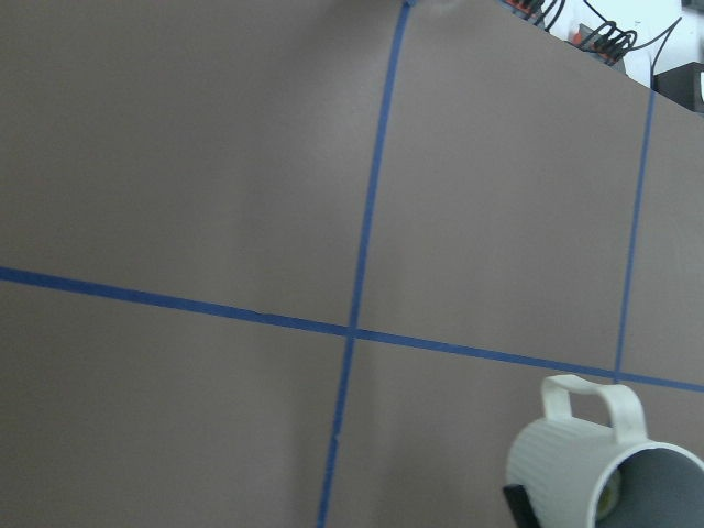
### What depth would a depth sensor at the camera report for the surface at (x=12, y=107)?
~41.4 cm

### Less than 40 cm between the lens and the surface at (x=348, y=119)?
no

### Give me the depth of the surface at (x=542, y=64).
~58.1 cm

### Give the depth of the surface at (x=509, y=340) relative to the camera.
~54.0 cm

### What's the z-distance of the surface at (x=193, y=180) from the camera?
~45.4 cm

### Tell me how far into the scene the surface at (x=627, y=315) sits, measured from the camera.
~59.1 cm

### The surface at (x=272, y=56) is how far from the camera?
~48.5 cm

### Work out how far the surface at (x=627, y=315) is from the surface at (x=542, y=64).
~30.4 cm

